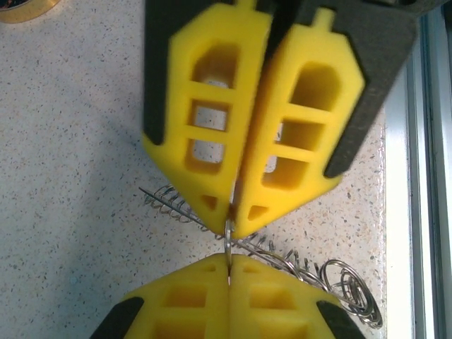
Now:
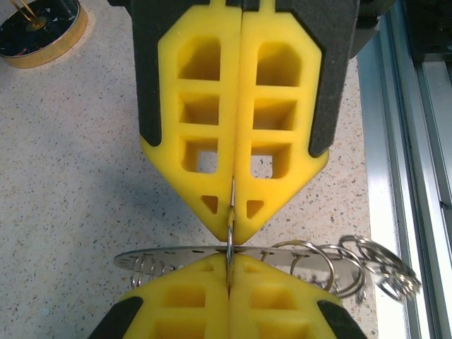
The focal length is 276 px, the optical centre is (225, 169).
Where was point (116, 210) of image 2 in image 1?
[131, 183]
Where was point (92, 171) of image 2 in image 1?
[102, 143]
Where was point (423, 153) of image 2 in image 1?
[445, 128]
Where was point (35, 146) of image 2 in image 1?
[39, 115]
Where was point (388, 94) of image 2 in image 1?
[414, 61]
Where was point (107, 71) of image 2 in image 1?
[107, 29]
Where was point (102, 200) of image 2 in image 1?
[116, 174]
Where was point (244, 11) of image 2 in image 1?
moved
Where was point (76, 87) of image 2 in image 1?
[74, 48]
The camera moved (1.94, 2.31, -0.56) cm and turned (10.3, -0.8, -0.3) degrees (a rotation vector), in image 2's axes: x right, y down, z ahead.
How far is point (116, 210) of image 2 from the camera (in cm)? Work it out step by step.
Match in image 1: (131, 183)
Lens distortion: small
With the camera's turn undone = (131, 183) rotated by (-10.3, 0.8, 0.3) degrees = (133, 233)
Shift in y = 233 - 210 = 23 px
Pixels from centre = 233 - 169 = 64 px
Depth = (focal length · move down - pixels from centre · move ahead) / shift = (276 · 2.31 - 64 · (-0.56)) / 23 = (637.56 - (-35.84)) / 23 = 673.4 / 23 = 29.3 cm
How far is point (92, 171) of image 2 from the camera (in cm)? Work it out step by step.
Match in image 1: (102, 143)
Lens distortion: small
With the camera's turn undone = (102, 143) rotated by (-10.3, 0.8, 0.3) degrees = (107, 192)
Shift in y = 192 - 171 = 21 px
Pixels from centre = 192 - 169 = 23 px
Depth = (focal length · move down - pixels from centre · move ahead) / shift = (276 · 2.31 - 23 · (-0.56)) / 21 = (637.56 - (-12.88)) / 21 = 650.44 / 21 = 31.0 cm
